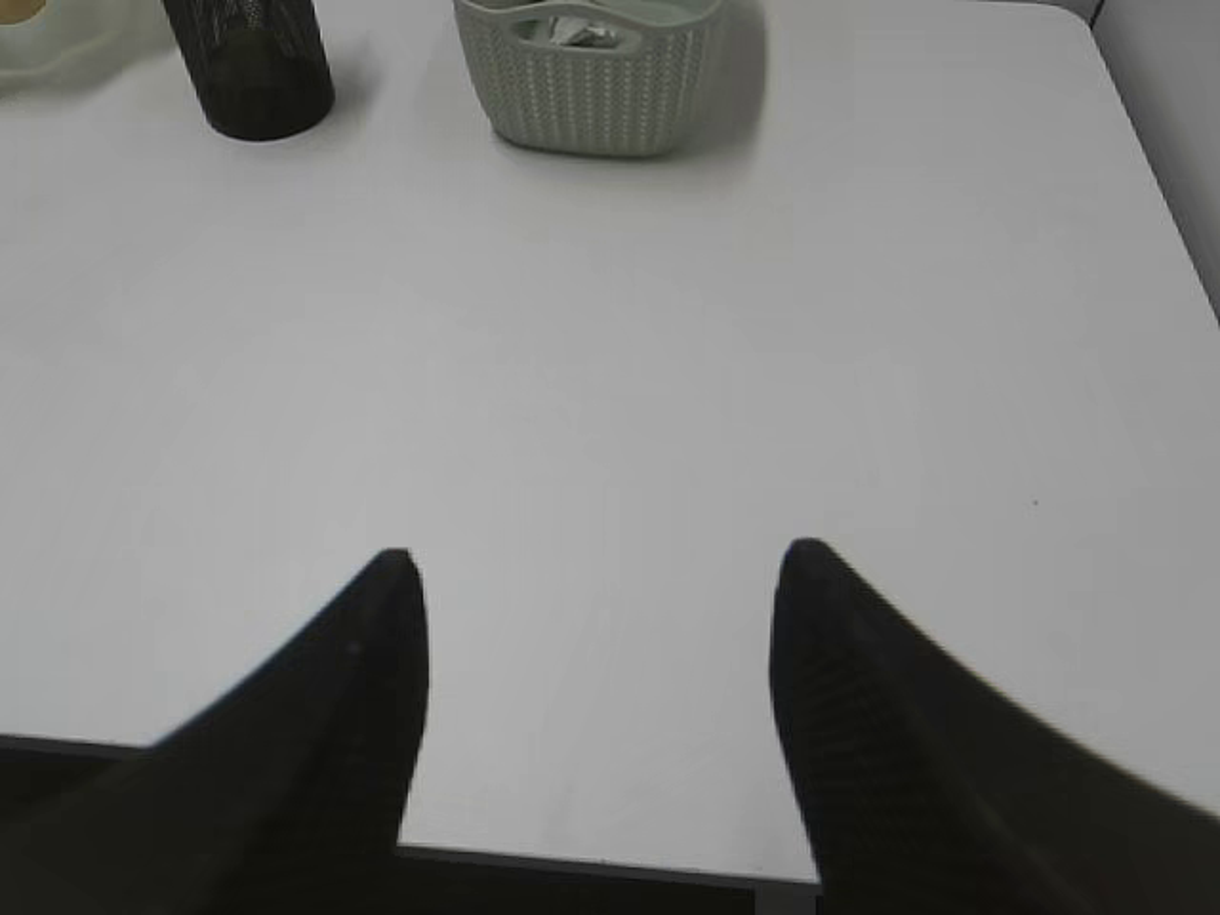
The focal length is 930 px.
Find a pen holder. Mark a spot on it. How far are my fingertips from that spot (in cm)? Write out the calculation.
Where the fingertips would meet: at (605, 619), depth ≈ 12.1 cm
Pen holder: at (248, 67), depth ≈ 51.7 cm
Forward = object depth - fingertip depth = 51.7 - 12.1 = 39.6 cm
Right of the fingertips ≈ -19.9 cm
Down from the fingertips ≈ -22.0 cm
Distance = √(forward² + right² + down²) = √(39.6² + (-19.9)² + (-22.0)²) = 49.5 cm
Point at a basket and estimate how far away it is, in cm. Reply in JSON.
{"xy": [591, 86], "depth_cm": 49.1}
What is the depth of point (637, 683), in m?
0.338
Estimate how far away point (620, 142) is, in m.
0.520
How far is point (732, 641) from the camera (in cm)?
34.8
